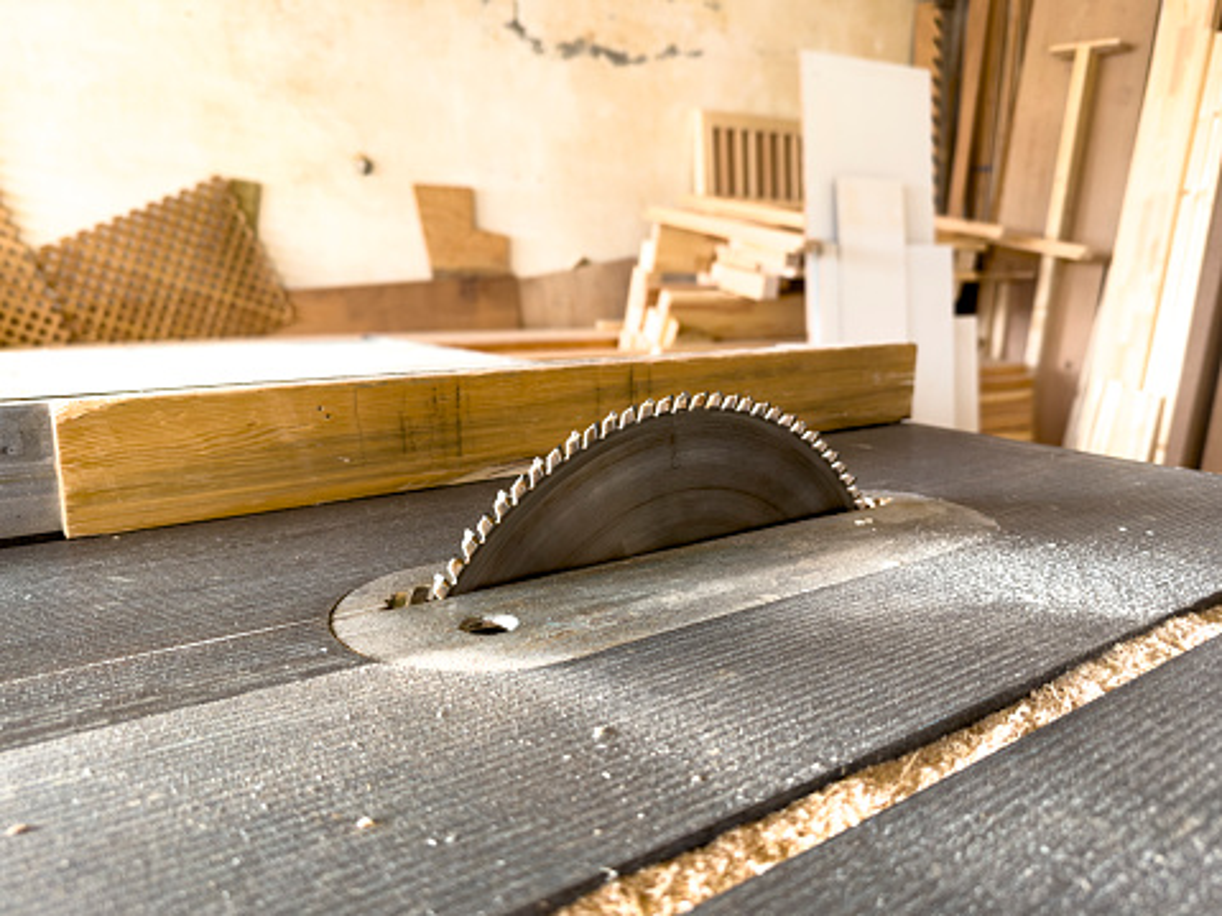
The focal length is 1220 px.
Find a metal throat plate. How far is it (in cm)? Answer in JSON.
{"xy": [644, 588], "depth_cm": 67.1}
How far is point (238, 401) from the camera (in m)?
0.787
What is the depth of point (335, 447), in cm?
82.3
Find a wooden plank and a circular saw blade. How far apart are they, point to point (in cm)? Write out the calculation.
Wooden plank: at (406, 429), depth ≈ 84.0 cm
Circular saw blade: at (651, 491), depth ≈ 69.7 cm
Offset in the image plane ≈ 16.8 cm
Depth offset = 84.0 - 69.7 = 14.3 cm
Distance = √(offset in the image plane² + depth offset²) = √(16.8² + 14.3²) = 22.1 cm
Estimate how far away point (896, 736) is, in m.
0.566
